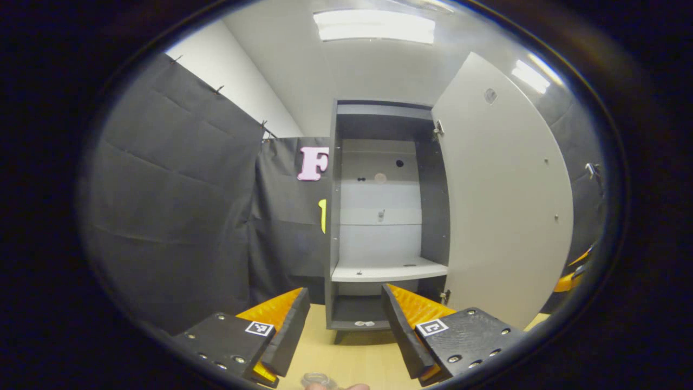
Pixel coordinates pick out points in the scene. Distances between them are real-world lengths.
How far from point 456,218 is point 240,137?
0.805 metres

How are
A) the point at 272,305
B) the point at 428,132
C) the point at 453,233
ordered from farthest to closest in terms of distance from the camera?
the point at 428,132 → the point at 453,233 → the point at 272,305

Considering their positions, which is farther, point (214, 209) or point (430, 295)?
point (214, 209)

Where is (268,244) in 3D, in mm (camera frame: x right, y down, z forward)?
(-290, 200, 586)

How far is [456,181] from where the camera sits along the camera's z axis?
254 mm

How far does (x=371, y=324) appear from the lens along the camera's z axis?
0.240m

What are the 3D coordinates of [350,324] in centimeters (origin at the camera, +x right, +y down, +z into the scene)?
(0.9, 26.9, 24.3)

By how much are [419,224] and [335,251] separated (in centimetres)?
23.7

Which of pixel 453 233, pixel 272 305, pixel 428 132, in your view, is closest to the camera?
pixel 272 305

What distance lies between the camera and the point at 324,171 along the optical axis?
0.746 meters

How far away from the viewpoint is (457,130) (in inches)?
9.04

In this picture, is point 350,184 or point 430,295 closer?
point 430,295

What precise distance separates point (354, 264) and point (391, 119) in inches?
14.44

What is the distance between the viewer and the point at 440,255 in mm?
291

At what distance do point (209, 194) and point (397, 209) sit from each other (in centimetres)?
58.7

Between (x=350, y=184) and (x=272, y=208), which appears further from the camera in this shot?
(x=272, y=208)

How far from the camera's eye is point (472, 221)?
204mm

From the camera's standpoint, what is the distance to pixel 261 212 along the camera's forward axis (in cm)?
62.3

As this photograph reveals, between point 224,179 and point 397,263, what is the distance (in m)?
0.627

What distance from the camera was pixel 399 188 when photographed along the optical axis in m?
0.440

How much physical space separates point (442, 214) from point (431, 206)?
0.183 feet

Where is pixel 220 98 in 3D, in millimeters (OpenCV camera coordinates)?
(-519, -468, 460)

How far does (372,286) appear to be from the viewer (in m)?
0.386
